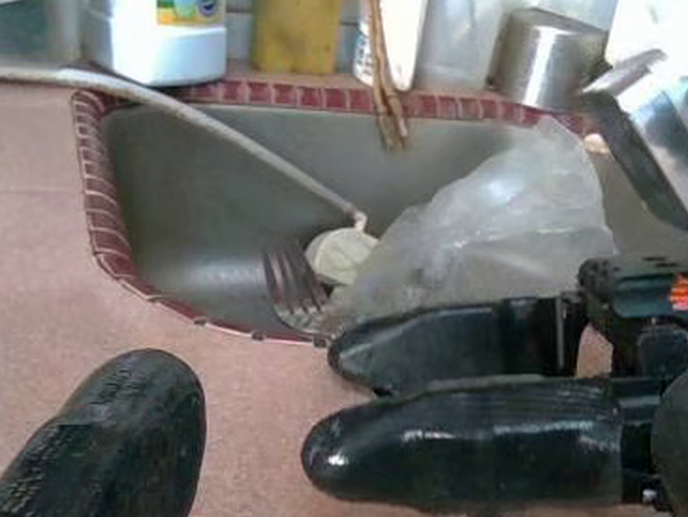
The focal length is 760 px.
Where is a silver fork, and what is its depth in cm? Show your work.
Position in the image: (294, 288)
Edge pixels: (272, 302), (317, 279)
Apparent size = √((317 − 272)² + (302 − 279)²) = 51 px
Physical size ≈ 3.9 cm
Depth = focal length × physical size ÷ apparent size = 760 × 3.9 ÷ 51 = 58.1 cm
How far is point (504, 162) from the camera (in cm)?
56.8
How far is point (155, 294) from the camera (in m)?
0.268
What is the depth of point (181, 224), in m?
0.535
